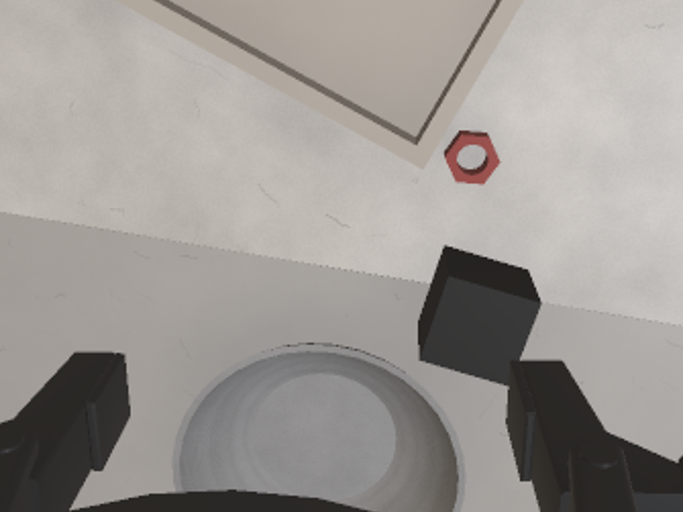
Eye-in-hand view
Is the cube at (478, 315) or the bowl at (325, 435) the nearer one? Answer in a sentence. The closer one is the cube.
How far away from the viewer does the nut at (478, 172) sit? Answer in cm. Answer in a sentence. I'd say 34 cm.
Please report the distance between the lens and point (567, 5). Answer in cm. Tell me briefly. Looks like 33 cm.
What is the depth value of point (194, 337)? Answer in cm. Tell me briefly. Approximately 39 cm.
